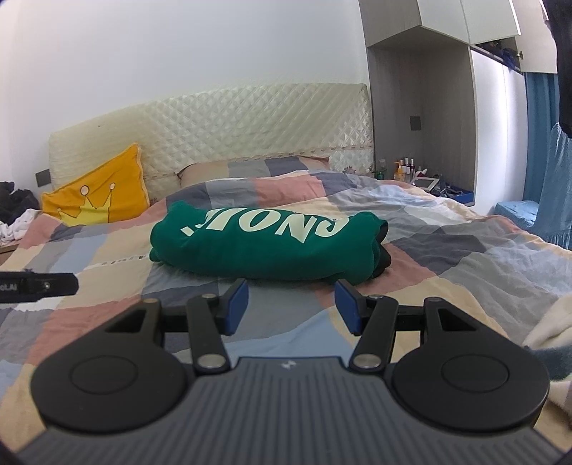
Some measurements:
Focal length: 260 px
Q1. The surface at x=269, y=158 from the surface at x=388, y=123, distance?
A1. ~0.77 m.

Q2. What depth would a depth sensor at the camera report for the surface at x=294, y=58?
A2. ~1.22 m.

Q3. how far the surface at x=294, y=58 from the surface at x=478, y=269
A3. ~1.33 m.

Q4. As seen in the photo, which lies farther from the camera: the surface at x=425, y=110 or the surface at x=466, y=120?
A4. The surface at x=425, y=110.

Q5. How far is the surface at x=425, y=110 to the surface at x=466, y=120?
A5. ~0.33 m.

